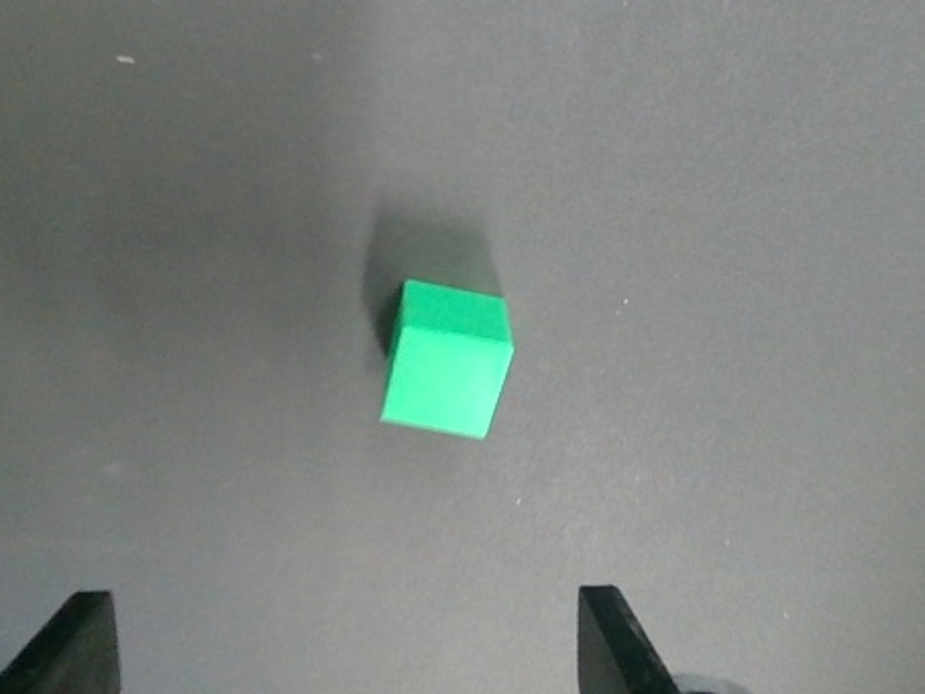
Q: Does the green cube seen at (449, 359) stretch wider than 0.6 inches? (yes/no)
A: yes
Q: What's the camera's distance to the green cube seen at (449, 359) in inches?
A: 9.7 inches
